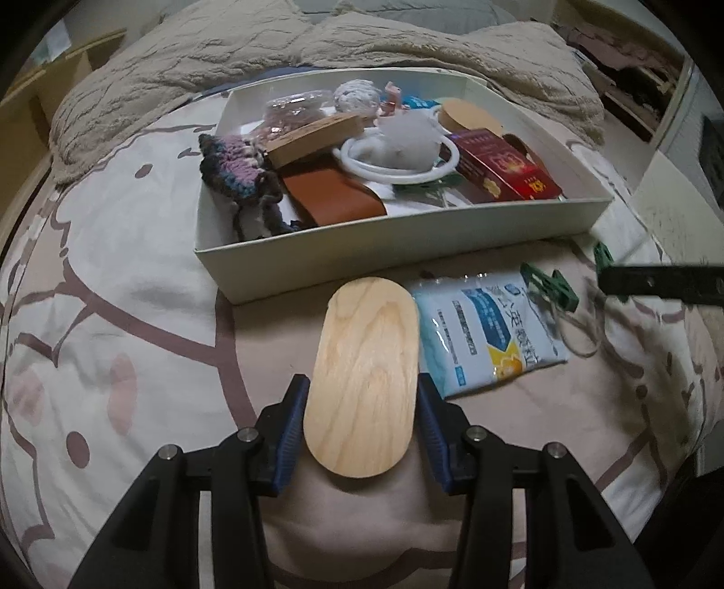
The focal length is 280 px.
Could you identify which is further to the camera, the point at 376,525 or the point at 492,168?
the point at 492,168

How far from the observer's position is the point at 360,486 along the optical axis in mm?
107

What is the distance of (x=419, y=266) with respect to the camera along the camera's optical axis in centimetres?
16.1

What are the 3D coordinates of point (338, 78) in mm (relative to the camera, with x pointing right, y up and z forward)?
(-25, 274, 244)

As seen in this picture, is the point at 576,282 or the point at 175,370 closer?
the point at 175,370

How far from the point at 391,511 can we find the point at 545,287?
0.15 metres

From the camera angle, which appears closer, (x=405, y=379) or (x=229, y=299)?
(x=405, y=379)

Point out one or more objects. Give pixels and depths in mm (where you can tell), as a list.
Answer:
- brown leather case (335, 200): 158 mm
- white box (407, 236): 133 mm
- blue-and-white packet (480, 331): 135 mm
- fluffy beige blanket (317, 59)
- green clip (550, 288): 140 mm
- oval wooden board (367, 363): 112 mm

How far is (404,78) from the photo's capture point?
0.26 m

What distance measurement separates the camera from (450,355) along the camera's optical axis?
5.07 inches

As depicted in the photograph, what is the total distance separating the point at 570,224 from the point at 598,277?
1.90 inches

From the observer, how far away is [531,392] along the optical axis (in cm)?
12.6

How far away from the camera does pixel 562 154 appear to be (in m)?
0.19

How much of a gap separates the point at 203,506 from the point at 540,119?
619 millimetres

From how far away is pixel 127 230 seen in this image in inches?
6.35

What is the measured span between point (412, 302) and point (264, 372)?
0.261 feet

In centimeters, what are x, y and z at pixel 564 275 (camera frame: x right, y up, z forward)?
(15.4, 2.6, 16.7)

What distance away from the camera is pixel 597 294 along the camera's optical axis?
161mm
